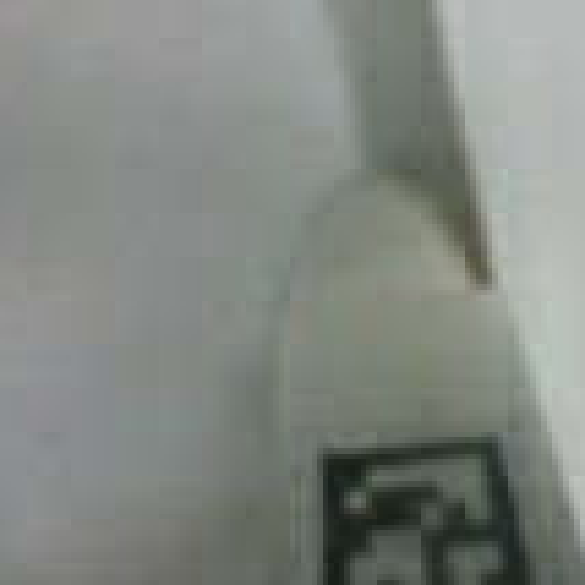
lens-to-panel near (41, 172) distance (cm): 15
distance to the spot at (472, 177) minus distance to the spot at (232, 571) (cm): -4
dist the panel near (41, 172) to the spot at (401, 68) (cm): 6
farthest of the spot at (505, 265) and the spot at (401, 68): spot at (401, 68)
